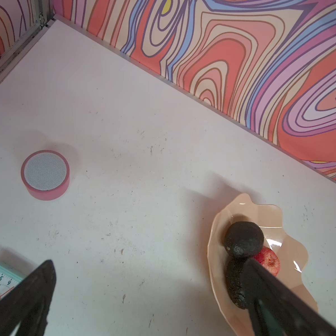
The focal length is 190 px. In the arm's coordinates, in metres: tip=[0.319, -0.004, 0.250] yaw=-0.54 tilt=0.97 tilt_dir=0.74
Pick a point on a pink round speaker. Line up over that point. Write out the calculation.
Pink round speaker: pixel (45, 174)
Spot straight below the gripper: (85, 267)
Offset right in the picture ≈ -0.076 m
Offset up in the picture ≈ 0.111 m
Picture right, in the arm's axes = (cos(yaw), sin(yaw)) = (cos(-0.54), sin(-0.54)) = (0.858, -0.514)
Picture up, in the arm's axes = (-sin(yaw), cos(yaw)) = (0.514, 0.858)
Move = offset right · picture right + offset up · picture up = -0.076 · (0.858, -0.514) + 0.111 · (0.514, 0.858) = (-0.008, 0.134) m
New position = tip + move = (0.319, -0.004) + (-0.008, 0.134) = (0.311, 0.130) m
Length of the move = √((-0.008)² + 0.134²) = 0.134 m
Lined up before moving (within 0.02 m)? 0.134 ≥ 0.02, so no
